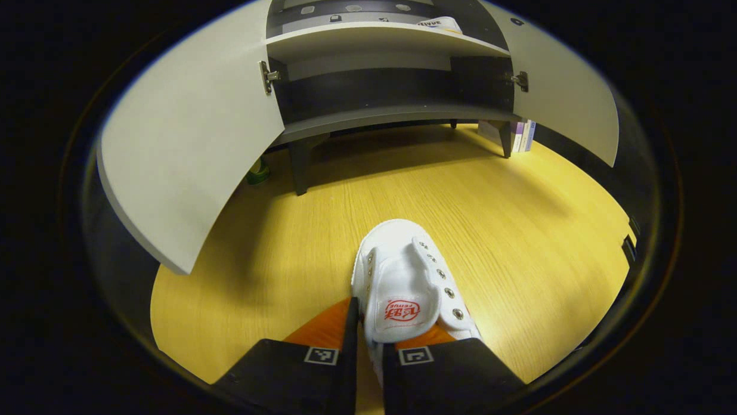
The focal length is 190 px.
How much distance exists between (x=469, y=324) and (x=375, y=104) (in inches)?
14.80

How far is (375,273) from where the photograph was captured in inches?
5.36

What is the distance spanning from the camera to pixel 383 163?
0.359 meters

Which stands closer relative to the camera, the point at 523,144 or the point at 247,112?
the point at 247,112

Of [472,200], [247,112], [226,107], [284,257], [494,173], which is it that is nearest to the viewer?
[226,107]

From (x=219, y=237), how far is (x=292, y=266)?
0.556 feet

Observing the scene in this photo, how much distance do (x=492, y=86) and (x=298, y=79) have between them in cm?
48.9

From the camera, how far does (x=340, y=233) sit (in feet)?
0.765

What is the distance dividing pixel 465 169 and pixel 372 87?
0.356 metres

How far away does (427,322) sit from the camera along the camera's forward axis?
88 millimetres

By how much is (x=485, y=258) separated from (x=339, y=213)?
200 millimetres

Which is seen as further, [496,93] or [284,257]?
[496,93]

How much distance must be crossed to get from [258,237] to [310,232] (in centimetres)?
8.3

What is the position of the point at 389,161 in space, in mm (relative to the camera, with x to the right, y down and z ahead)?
(42, -104, 365)

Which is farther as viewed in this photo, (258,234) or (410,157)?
(410,157)

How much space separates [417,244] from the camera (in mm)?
162

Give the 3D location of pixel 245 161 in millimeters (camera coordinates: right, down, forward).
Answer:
(-99, -43, 127)

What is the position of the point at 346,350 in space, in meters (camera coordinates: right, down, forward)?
(-0.011, 0.078, 0.066)

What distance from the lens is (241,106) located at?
0.115 metres

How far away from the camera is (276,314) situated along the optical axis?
0.495 ft

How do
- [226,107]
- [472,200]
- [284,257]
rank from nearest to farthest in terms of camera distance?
[226,107]
[284,257]
[472,200]

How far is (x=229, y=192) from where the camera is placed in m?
0.100

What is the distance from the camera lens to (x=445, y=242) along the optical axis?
0.674ft
